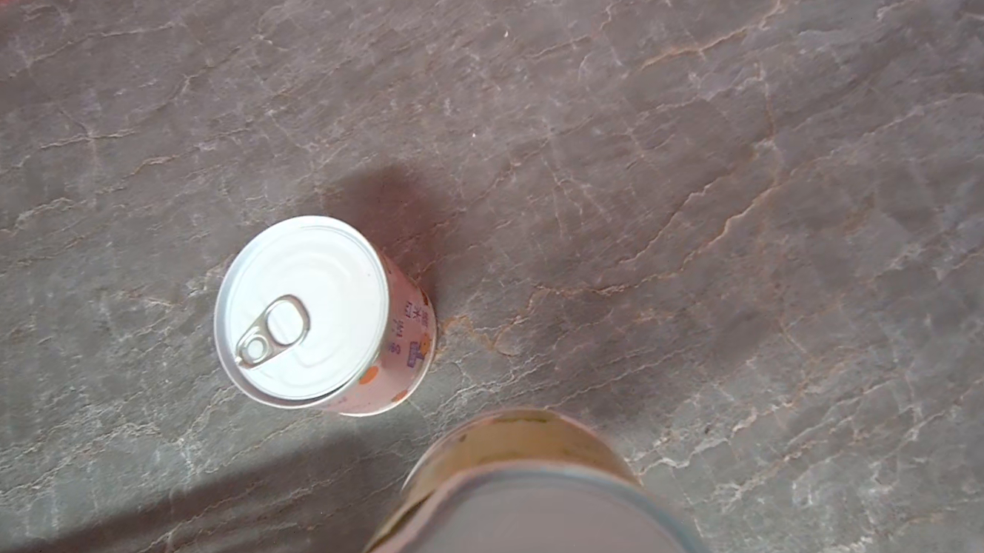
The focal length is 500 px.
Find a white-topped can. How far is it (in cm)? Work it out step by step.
Position in the image: (326, 325)
Endpoints: (316, 408), (336, 220)
Span in the image = √((336 - 316)² + (408 - 220)²) = 189 px
Physical span ≈ 7.2 cm
Distance from the camera = focal length × physical span / span in the image = 500 × 7.2 / 189 = 19.0 cm
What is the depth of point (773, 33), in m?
0.27
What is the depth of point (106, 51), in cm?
32.8
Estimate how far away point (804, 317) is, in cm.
23.7
